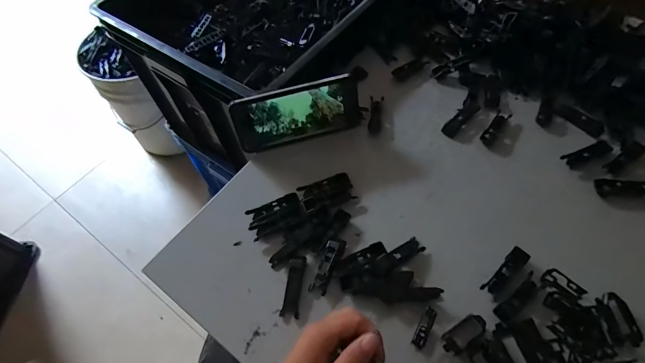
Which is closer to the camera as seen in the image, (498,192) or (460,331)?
(460,331)

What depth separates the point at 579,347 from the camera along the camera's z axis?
13.40 inches

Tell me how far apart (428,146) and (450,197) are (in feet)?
0.271

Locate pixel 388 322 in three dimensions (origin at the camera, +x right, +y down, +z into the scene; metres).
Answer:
(0.070, 0.148, 0.372)

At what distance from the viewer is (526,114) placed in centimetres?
50.8

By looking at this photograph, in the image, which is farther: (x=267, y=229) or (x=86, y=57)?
(x=86, y=57)

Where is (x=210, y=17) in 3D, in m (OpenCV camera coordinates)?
(-0.204, -0.299, 0.647)

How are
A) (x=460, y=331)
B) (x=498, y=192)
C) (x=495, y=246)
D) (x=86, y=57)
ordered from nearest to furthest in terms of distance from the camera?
(x=460, y=331) → (x=495, y=246) → (x=498, y=192) → (x=86, y=57)

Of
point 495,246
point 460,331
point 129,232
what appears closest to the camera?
point 460,331

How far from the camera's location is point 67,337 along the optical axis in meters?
0.925

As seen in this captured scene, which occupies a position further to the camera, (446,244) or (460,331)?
(446,244)

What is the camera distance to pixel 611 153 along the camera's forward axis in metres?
0.456

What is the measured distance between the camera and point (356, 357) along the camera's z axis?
0.292 m

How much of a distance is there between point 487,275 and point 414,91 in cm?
29.5

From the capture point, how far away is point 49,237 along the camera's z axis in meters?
1.230

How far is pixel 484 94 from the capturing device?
1.726 ft

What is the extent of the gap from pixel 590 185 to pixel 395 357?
320 mm

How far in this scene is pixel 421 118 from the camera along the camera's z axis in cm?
51.7

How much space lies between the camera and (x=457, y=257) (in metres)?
0.405

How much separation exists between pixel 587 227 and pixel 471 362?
211mm

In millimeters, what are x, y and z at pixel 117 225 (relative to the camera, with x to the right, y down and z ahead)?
(-661, 140, 1142)

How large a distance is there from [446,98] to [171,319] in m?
0.864

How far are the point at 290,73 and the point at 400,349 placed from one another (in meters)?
0.366
